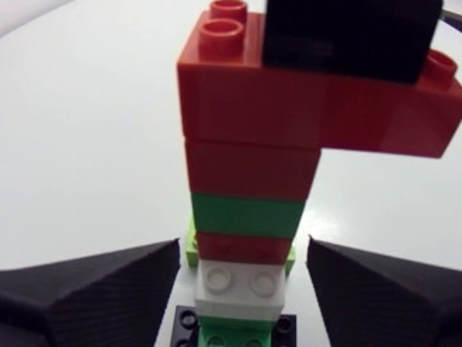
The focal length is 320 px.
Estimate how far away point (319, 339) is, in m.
0.158
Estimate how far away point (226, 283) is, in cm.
11.3
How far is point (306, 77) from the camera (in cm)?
6.1
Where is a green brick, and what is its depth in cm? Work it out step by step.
Pixel: (229, 215)
Opposite edges: (194, 212), (298, 220)
Size in pixels = √((298 - 194)² + (220 - 212)²) = 104 px
True size ≈ 3.2 cm
Depth = focal length · true size / size in pixels = 320 · 3.2 / 104 = 9.8 cm
